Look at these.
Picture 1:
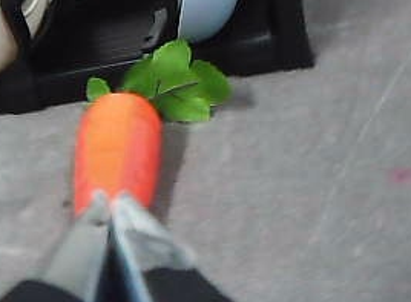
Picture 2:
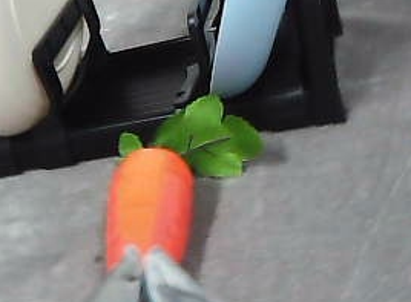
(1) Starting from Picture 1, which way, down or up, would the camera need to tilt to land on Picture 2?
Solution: Up.
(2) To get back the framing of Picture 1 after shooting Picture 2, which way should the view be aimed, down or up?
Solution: Down.
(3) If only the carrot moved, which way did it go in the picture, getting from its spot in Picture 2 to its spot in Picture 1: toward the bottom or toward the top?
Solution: Toward the top.
